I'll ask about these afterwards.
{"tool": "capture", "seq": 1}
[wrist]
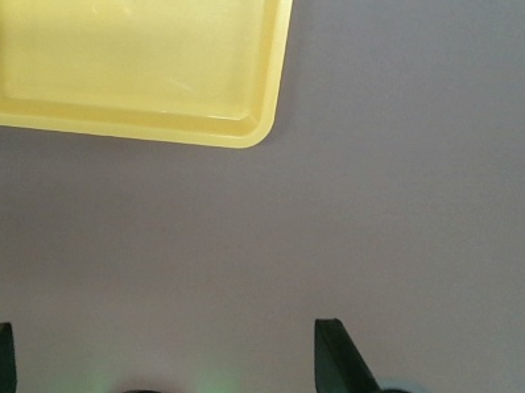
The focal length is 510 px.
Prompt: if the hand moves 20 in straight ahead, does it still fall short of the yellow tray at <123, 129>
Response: No.

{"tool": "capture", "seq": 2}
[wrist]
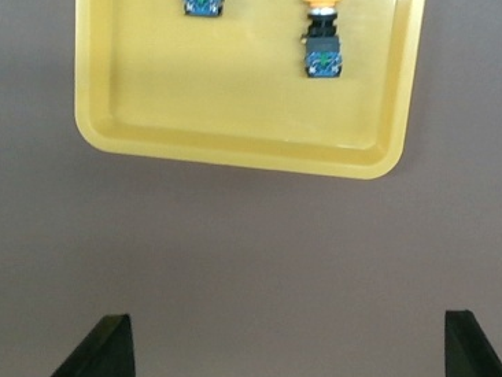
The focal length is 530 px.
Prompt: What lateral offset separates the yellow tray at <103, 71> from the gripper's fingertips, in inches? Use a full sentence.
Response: The TCP must translate sideways to align with the yellow tray at <103, 71>, by 8.3 in left.

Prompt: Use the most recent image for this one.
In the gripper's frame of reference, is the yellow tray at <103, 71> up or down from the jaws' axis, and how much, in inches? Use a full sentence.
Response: In the end effector frame, the vertical misalignment between the approach axis and the yellow tray at <103, 71> is 2.9 in up.

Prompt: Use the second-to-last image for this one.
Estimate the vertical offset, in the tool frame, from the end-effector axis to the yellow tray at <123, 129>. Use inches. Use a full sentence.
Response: To line the gripper up with the yellow tray at <123, 129> in its own frame, it must move 1.1 in up.

